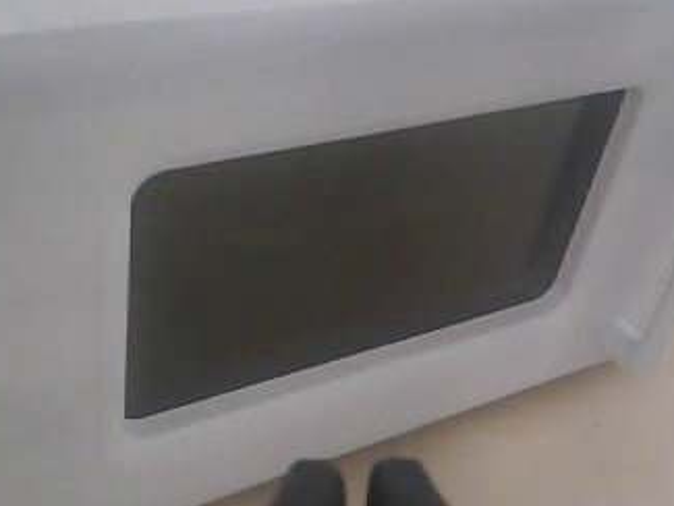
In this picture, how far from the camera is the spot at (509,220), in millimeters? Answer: 448mm
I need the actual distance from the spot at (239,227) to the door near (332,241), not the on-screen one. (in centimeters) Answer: 4.6cm
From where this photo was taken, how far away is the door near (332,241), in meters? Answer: 0.399m
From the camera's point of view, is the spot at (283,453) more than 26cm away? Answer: yes
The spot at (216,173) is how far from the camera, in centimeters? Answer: 34.3cm
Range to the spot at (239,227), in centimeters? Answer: 36.6cm
